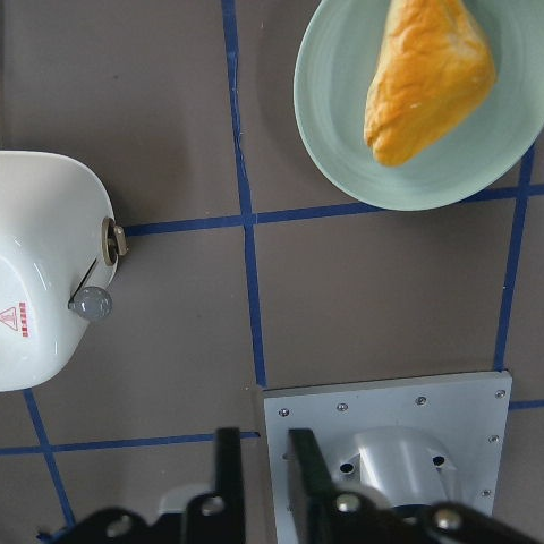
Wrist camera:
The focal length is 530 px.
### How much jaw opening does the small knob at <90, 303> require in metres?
Approx. 0.024m

